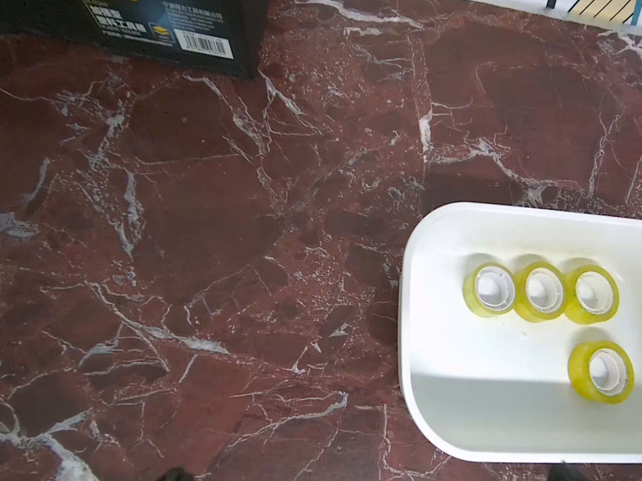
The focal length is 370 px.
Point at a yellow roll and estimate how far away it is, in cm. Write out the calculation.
Location: (592, 294)
Edges: (592, 264), (592, 323)
Size in the image = 323 − 264 = 59 px
Physical size ≈ 4.8 cm
Depth = focal length × physical size ÷ size in the image = 370 × 4.8 ÷ 59 = 30.1 cm
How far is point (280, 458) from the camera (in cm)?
27.5
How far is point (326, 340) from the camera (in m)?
0.299
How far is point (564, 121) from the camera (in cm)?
38.5
